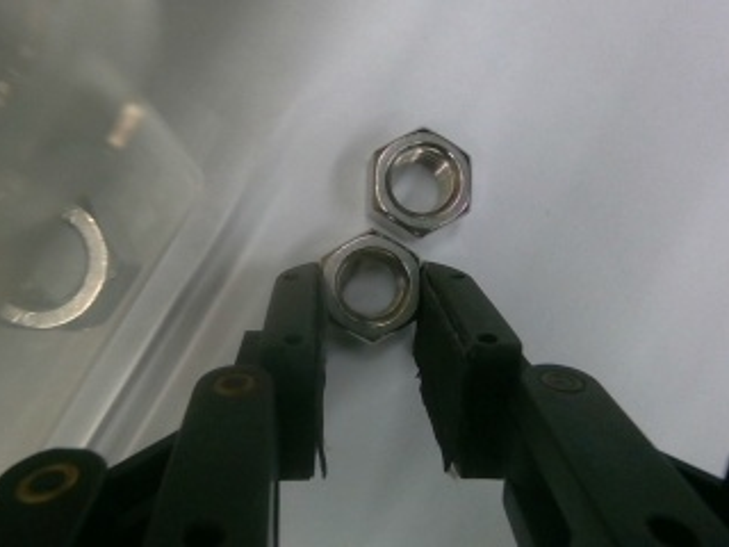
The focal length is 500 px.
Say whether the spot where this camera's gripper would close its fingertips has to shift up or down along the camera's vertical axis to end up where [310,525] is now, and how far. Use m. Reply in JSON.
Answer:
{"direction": "down", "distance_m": 0.049}

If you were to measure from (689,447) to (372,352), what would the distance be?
0.078 m

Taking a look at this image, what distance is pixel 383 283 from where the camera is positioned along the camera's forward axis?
101 mm

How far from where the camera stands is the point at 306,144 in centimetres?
11.0

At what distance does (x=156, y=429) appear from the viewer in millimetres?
105

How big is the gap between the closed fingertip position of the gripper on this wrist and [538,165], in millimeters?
51

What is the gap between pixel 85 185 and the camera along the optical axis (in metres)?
0.104

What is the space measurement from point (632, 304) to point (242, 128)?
0.098 metres

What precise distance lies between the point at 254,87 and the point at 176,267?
0.044 m

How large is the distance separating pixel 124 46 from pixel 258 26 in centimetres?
3.0

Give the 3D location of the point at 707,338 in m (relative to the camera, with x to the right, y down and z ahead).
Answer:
(0.080, 0.015, 0.121)

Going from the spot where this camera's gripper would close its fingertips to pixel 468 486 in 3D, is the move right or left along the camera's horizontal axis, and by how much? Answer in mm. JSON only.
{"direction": "right", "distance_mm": 23}

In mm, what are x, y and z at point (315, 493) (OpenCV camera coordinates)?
(-11, 49, 109)

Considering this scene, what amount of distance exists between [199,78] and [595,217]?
9.6 cm

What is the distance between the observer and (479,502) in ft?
0.374

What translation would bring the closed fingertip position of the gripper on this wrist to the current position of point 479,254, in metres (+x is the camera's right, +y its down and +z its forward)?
(0.026, -0.012, 0.001)

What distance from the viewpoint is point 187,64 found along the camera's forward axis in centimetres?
10.7

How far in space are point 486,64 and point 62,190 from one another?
100 mm

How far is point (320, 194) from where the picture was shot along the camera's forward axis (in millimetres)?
111

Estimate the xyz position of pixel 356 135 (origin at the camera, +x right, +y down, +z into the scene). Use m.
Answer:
(-0.002, -0.031, 0.112)

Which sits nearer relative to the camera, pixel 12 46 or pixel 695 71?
pixel 12 46

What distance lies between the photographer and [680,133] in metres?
0.122

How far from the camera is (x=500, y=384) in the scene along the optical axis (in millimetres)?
69
